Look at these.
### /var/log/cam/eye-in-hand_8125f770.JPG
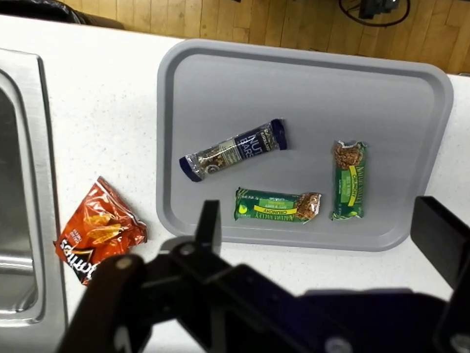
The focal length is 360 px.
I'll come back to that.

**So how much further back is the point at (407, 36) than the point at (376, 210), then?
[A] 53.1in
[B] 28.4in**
[B]

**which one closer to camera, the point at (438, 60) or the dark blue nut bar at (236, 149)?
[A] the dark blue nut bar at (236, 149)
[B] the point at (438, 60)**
[A]

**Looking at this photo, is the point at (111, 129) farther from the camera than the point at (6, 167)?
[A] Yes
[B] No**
[B]

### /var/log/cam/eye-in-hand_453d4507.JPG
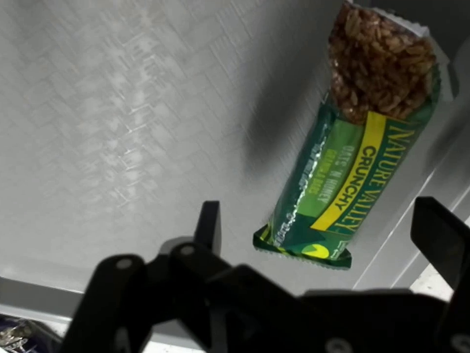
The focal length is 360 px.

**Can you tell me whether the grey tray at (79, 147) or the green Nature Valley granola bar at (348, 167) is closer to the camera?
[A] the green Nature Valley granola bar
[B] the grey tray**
[A]

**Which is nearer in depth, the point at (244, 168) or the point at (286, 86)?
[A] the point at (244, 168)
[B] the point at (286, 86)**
[B]

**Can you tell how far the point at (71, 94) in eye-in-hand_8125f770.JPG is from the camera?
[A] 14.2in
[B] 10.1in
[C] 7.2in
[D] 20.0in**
[D]

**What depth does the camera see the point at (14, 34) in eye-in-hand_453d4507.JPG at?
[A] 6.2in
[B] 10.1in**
[A]

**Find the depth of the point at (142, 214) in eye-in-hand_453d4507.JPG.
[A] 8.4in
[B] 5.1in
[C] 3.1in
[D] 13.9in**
[A]

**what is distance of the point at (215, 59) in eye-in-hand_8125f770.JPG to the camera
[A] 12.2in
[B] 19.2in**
[B]

